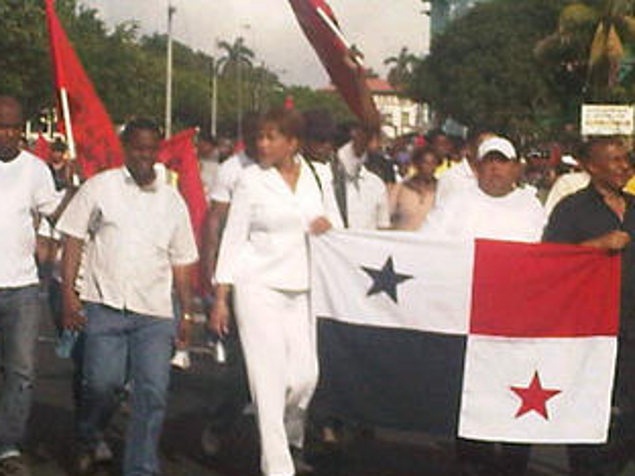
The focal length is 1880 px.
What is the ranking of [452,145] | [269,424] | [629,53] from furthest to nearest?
[629,53] > [452,145] > [269,424]

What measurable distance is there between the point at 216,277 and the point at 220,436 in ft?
4.70

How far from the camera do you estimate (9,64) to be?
66.0 meters

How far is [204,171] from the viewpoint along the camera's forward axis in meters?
17.9

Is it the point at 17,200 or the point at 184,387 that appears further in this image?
the point at 184,387

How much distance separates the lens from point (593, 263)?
8.77 meters

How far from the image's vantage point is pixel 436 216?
9.24m

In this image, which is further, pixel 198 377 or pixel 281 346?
pixel 198 377

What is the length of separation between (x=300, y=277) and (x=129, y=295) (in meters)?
0.82

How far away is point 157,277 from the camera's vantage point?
9.01 meters

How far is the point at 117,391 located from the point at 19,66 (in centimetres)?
5839

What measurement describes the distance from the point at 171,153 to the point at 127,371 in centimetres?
574

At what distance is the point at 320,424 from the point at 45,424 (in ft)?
5.71

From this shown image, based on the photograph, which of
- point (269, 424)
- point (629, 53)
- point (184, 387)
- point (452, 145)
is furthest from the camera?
point (629, 53)

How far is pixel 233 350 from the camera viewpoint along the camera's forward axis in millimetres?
9867

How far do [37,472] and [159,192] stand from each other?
1.50m

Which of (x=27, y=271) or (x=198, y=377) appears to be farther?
(x=198, y=377)

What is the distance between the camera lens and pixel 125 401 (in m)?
11.8

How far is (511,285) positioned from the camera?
8920 mm

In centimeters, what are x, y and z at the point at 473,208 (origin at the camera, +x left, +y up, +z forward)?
(-76, 14, 917)

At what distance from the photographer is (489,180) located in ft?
30.1

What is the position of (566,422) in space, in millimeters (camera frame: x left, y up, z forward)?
(-1154, -853, 8740)

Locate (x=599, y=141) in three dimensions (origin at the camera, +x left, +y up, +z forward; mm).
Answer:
(-1322, 454, 8838)
